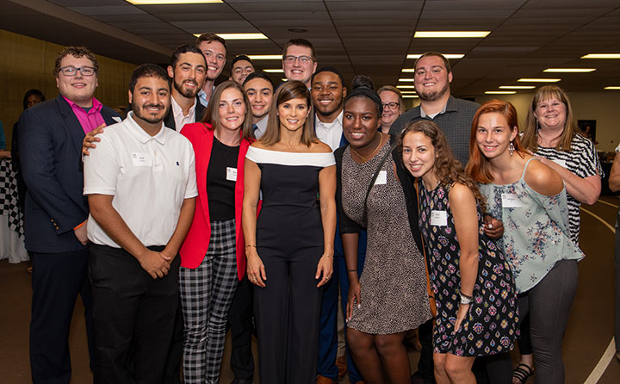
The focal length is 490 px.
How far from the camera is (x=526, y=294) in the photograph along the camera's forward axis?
8.56 feet

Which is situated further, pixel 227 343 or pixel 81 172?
pixel 227 343

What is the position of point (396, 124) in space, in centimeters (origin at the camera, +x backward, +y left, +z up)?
(-346, -62, 48)

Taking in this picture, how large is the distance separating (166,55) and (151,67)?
29.9ft

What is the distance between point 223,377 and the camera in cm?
349

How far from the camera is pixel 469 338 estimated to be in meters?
2.34

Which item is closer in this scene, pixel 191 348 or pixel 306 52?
pixel 191 348

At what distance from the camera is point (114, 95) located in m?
12.0

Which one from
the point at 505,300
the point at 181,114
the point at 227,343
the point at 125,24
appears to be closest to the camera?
the point at 505,300

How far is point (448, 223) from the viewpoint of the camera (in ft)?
7.73

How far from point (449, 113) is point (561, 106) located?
0.68 meters

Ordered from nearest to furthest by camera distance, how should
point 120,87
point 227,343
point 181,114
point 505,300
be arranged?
point 505,300, point 181,114, point 227,343, point 120,87

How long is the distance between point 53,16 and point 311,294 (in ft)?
22.7

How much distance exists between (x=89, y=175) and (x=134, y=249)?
0.42 meters

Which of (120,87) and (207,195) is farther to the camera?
(120,87)

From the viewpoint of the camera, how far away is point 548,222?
2.50 metres

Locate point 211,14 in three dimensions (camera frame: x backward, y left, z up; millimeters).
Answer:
(-7855, 1591, 2870)

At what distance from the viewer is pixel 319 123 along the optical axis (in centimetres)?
343

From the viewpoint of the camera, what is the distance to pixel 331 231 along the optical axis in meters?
2.71

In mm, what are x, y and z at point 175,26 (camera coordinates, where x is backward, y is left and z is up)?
(-8742, 2421, 2977)

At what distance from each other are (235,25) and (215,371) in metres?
6.95

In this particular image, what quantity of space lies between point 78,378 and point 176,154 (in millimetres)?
1947

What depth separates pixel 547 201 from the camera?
245cm
